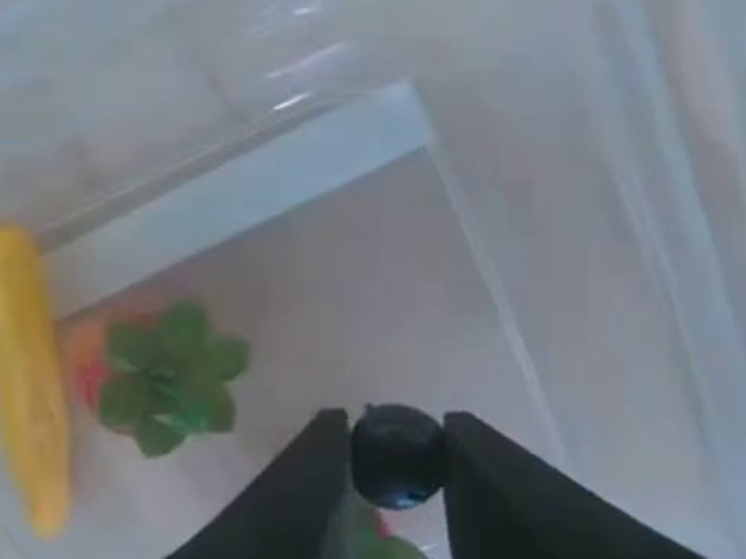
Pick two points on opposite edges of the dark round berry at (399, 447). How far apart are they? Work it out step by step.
Physical span ≈ 1.5 cm
Edges: (399, 405), (399, 509)
Span in the image = 509 − 405 = 104 px
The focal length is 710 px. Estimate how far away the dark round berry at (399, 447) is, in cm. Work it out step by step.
Depth = focal length × physical span ÷ span in the image = 710 × 1.5 ÷ 104 = 10.2 cm
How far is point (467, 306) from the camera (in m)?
0.14
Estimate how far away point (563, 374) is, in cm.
14.2
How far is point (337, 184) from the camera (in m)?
0.13
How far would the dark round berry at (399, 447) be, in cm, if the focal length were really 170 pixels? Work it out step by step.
Depth = focal length × physical span ÷ span in the image = 170 × 1.5 ÷ 104 = 2.5 cm
